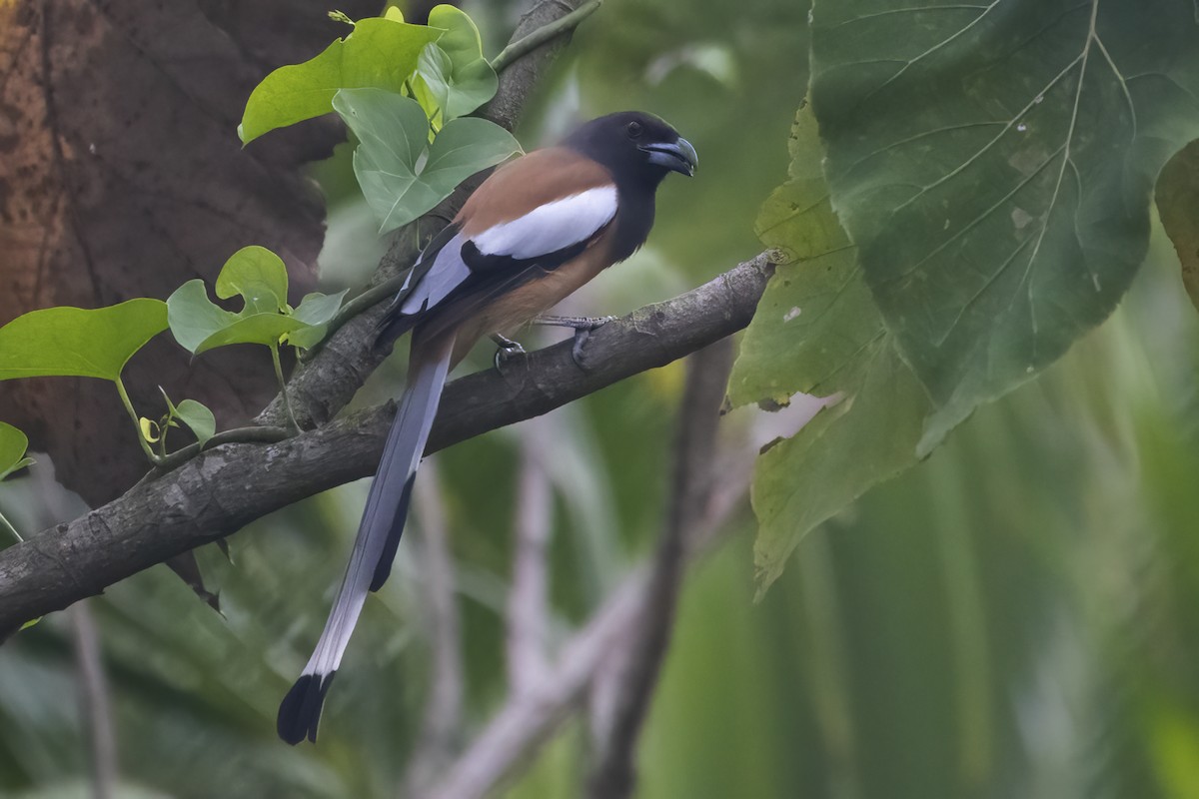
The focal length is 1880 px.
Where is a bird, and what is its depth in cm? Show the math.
Pixel: (493, 299)
Edges: (277, 730), (622, 112)
Size in pixels = √((622 − 277)² + (730 − 112)²) = 708 px
True size ≈ 41.0 cm
Depth = focal length × true size ÷ size in pixels = 1880 × 41.0 ÷ 708 = 108.9 cm
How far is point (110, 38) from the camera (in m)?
0.911
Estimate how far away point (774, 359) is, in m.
0.814
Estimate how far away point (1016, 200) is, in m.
0.715
